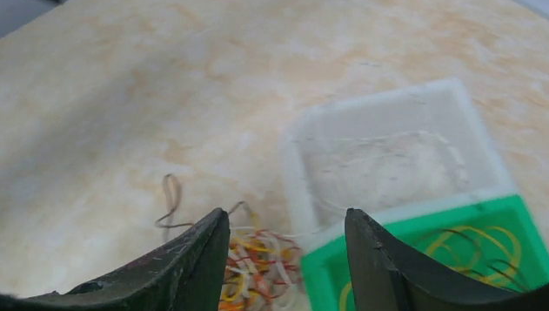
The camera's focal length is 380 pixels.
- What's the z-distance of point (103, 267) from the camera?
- 37.3 cm.
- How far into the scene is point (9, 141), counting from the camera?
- 45.9 cm.
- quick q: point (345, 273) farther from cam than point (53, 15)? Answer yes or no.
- No.
